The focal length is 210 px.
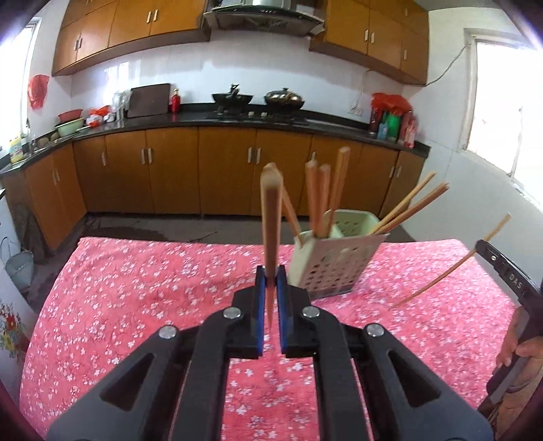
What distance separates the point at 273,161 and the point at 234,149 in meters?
0.279

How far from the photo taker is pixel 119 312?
0.249 metres

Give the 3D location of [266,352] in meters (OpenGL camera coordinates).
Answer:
(-0.005, -0.182, -0.250)

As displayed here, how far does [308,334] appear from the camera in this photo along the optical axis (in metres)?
0.071

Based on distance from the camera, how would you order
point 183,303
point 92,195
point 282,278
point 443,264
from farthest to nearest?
point 92,195
point 443,264
point 183,303
point 282,278

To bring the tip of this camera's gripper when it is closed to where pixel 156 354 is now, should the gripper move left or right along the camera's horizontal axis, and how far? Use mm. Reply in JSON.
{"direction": "left", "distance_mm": 38}

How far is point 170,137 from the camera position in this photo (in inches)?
47.05

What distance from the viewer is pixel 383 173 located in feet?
5.046

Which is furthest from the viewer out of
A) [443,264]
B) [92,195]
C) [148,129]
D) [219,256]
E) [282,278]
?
[92,195]

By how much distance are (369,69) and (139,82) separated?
2.235 meters

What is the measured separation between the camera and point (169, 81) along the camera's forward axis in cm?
139.8

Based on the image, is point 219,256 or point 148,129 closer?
point 219,256

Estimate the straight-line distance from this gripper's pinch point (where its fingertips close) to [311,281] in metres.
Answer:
0.200

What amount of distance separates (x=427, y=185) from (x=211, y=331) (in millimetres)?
2095

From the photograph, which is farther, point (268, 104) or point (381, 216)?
point (381, 216)

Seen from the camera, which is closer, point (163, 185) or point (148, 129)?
point (148, 129)

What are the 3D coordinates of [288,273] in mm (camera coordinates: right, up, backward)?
(31, -90, -353)

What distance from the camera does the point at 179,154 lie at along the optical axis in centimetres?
127.0

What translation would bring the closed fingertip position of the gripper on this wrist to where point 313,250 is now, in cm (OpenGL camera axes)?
(5.5, -0.2, -13.2)

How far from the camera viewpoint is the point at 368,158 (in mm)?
1454

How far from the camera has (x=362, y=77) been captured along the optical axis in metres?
1.559

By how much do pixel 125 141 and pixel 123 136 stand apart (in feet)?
0.132

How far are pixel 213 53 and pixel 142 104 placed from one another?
777mm

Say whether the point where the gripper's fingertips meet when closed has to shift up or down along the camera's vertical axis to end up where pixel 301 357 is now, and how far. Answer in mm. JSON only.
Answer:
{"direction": "down", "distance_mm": 17}

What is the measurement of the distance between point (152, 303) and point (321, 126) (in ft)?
5.225

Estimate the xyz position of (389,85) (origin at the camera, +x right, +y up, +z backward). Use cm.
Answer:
(127.0, 145.4, -160.0)

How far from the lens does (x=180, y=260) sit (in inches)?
14.73
